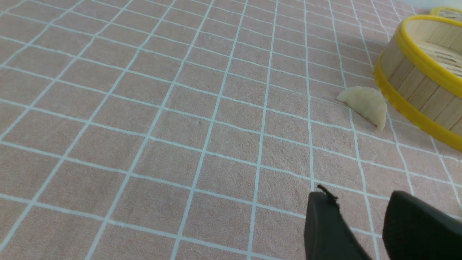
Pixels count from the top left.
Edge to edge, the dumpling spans 6 centimeters.
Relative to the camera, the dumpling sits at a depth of 38 centimeters.
